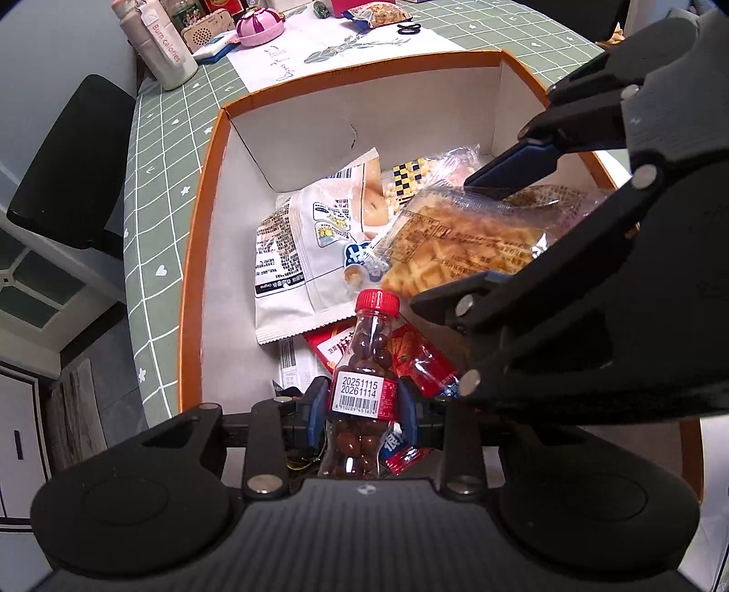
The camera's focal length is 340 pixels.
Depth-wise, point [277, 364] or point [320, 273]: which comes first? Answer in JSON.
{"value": "point [320, 273]"}
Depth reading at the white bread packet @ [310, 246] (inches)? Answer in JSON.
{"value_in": 8.0}
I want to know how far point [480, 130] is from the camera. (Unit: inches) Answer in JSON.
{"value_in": 10.0}
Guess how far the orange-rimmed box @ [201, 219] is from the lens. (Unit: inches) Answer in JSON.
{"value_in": 6.5}
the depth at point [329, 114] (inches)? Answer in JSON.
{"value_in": 8.9}
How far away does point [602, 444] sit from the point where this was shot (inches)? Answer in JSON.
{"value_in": 2.5}
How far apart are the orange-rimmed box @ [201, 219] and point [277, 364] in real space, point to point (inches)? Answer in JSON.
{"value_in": 4.6}
